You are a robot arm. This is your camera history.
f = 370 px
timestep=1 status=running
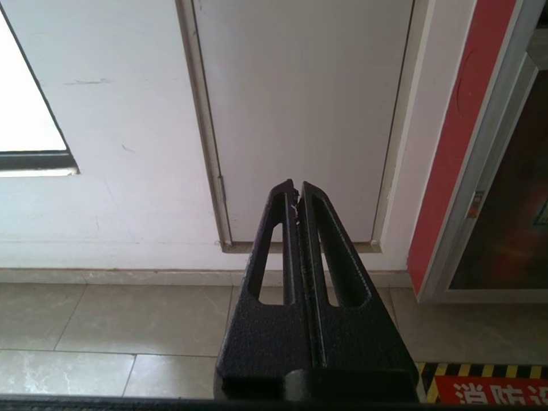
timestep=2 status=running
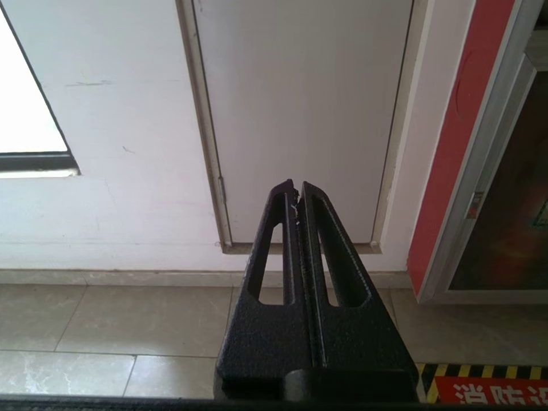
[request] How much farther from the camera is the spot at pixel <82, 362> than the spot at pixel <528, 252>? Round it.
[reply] Seen from the camera, the spot at pixel <82, 362> lies further off than the spot at pixel <528, 252> by about 0.2m.
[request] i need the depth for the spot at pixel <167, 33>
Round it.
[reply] From where the picture was taken, the spot at pixel <167, 33> is about 0.9m away.
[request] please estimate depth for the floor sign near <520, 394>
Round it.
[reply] The depth of the floor sign near <520, 394> is 1.1m.
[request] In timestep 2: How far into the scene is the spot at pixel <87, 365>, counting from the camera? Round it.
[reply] The camera sees the spot at pixel <87, 365> at a depth of 1.2m.
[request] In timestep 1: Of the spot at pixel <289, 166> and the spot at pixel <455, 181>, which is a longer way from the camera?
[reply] Depth comparison of the spot at pixel <289, 166> and the spot at pixel <455, 181>: the farther is the spot at pixel <289, 166>.
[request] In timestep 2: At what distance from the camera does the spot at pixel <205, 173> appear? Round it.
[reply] The spot at pixel <205, 173> sits 1.1m from the camera.
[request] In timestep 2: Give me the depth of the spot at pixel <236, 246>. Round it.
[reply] From where the picture was taken, the spot at pixel <236, 246> is about 1.4m away.
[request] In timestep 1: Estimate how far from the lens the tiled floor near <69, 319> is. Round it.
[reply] Measured from the camera, the tiled floor near <69, 319> is 1.4m away.
